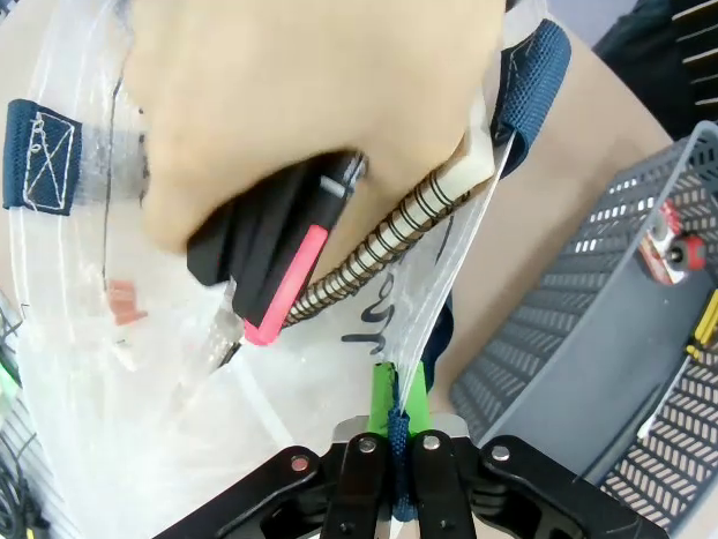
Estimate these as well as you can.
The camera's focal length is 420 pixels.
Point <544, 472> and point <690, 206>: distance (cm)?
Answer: Best guess: 37.9 centimeters.
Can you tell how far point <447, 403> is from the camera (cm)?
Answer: About 35.3 centimeters.
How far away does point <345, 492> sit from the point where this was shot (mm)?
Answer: Maybe 82 millimeters.
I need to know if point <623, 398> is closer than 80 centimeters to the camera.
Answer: Yes.
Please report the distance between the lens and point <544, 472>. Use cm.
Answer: 8.2 centimeters, roughly.
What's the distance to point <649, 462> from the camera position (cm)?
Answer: It's roughly 34.9 centimeters from the lens.
